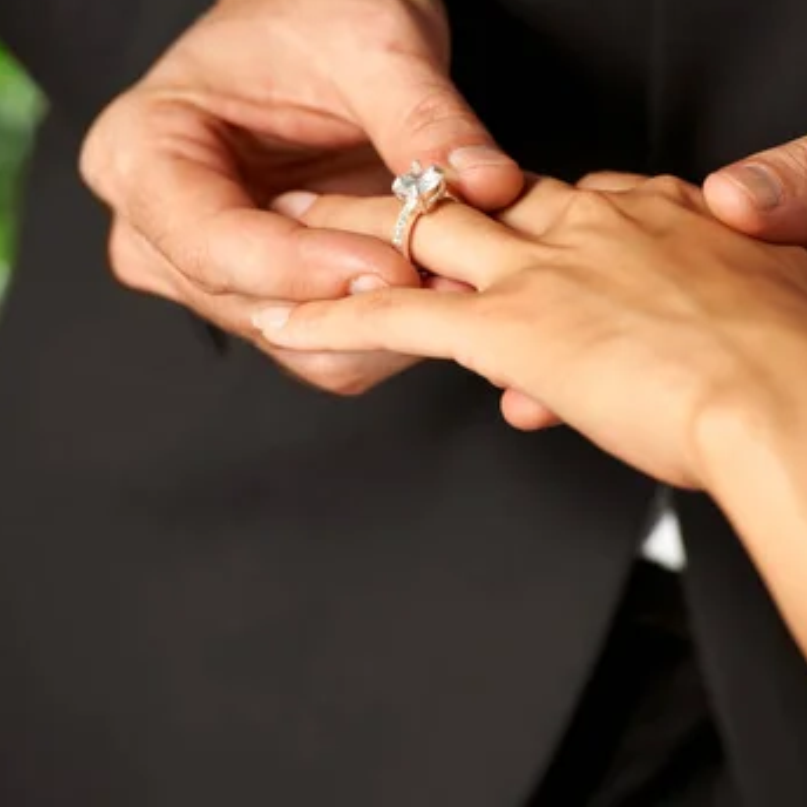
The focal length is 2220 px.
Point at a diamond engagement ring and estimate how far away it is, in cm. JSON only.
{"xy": [416, 200], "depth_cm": 53.0}
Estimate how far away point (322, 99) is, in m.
0.579
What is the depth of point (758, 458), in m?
0.448
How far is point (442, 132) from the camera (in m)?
0.531
